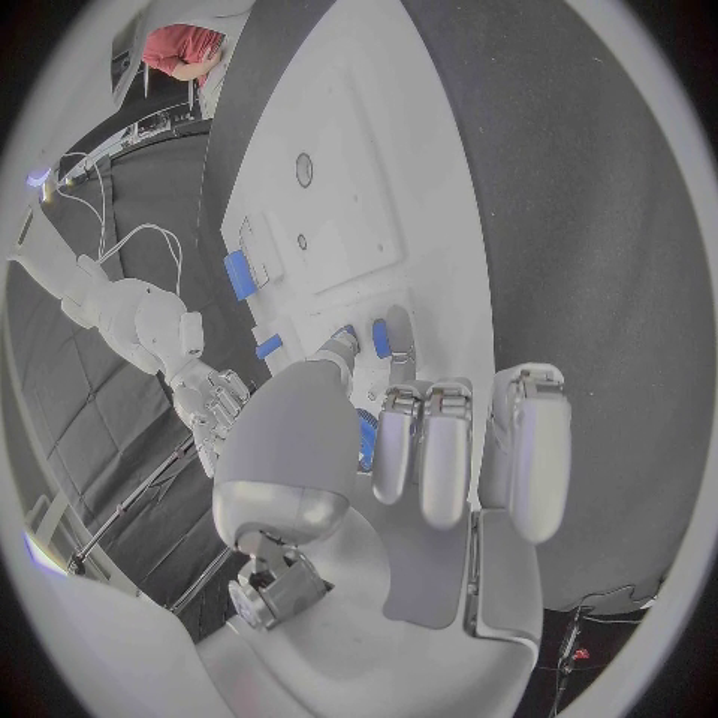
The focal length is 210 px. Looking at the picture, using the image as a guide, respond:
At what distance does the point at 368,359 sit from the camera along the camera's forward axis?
17.6cm

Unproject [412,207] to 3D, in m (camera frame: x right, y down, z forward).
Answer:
(0.030, -0.072, 0.104)

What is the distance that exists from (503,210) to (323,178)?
0.386 feet

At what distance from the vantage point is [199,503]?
77.5 cm

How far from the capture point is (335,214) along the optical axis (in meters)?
0.13

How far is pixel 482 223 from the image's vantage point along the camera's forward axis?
0.09 meters

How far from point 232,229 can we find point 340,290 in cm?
24.7

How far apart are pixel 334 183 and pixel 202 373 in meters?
0.28

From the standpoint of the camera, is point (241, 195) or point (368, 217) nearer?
point (368, 217)

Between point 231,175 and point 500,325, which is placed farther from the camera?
point 231,175

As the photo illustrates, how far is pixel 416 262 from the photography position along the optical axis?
0.389 ft

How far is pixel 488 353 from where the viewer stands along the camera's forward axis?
0.11 metres

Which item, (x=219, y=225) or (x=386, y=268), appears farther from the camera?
(x=219, y=225)

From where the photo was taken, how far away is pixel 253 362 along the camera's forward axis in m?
0.53

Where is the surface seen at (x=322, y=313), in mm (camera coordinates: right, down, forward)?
(-38, -36, 191)

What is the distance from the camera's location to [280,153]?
0.14 m

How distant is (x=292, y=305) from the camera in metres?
0.24

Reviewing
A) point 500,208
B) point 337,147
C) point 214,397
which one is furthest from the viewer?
point 214,397

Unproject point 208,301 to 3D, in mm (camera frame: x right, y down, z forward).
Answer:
(-760, -232, 821)

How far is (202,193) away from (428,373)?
548mm

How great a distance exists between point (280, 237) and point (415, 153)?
16.0 cm

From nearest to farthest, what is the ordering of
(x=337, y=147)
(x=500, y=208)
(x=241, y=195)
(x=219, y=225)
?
(x=500, y=208), (x=337, y=147), (x=241, y=195), (x=219, y=225)

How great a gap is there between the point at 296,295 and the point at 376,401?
0.13 m
